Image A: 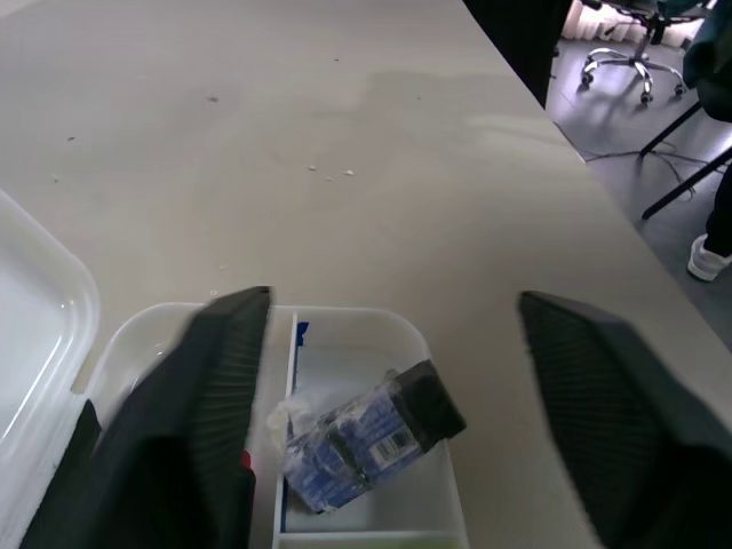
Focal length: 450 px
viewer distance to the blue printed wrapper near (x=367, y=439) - 10.7 centimeters
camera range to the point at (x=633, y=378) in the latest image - 6.6 centimeters
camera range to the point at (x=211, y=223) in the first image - 18.5 centimeters
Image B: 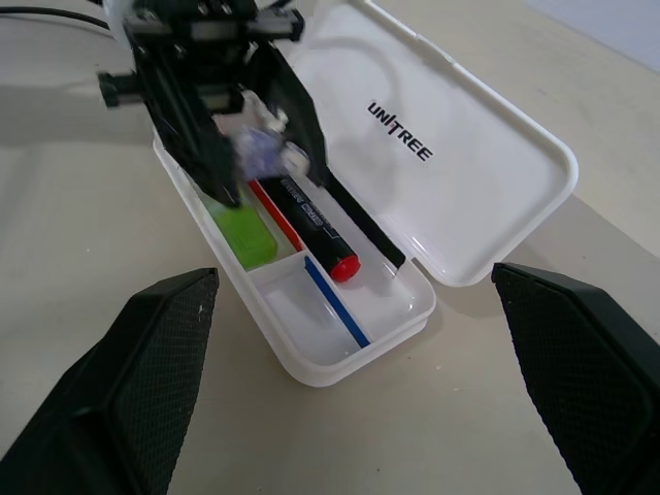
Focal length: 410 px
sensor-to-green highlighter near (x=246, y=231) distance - 22.9 centimeters
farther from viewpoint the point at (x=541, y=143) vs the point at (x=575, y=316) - The point at (x=541, y=143)
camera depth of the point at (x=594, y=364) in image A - 7.3 centimeters
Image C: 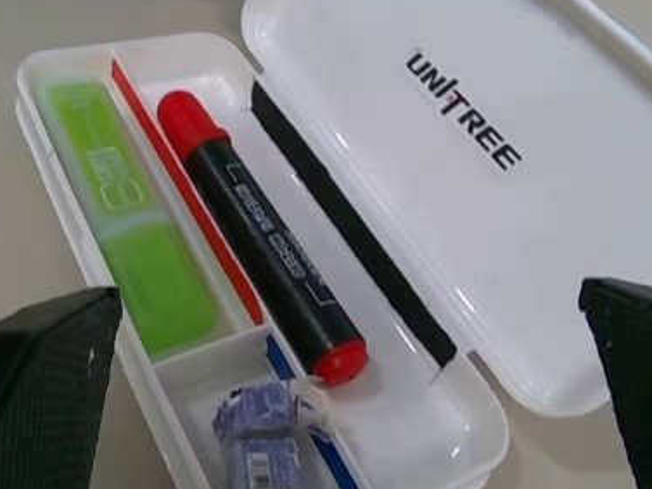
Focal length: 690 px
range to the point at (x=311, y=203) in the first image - 20.3 centimeters
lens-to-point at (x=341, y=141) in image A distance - 24.7 centimeters
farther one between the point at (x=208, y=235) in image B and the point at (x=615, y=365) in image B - The point at (x=208, y=235) in image B
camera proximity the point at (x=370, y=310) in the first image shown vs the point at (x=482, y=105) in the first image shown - The point at (x=370, y=310) in the first image shown
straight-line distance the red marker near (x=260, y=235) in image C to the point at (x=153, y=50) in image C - 10.4 centimeters
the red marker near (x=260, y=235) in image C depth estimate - 21.8 centimeters
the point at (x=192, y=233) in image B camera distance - 23.5 centimeters
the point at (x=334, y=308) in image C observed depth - 20.8 centimeters
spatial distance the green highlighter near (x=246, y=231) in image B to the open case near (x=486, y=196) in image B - 13.5 centimeters
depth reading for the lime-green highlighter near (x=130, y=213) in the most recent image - 21.5 centimeters
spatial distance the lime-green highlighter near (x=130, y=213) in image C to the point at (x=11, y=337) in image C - 14.6 centimeters
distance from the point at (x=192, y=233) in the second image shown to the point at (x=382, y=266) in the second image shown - 11.3 centimeters
